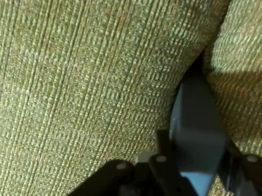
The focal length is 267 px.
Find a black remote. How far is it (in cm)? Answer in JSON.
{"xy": [199, 114], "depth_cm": 16.0}
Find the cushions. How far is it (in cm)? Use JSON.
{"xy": [62, 83], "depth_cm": 19.6}
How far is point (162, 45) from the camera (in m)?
0.19
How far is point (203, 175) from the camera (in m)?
0.15
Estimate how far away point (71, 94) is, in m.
0.20
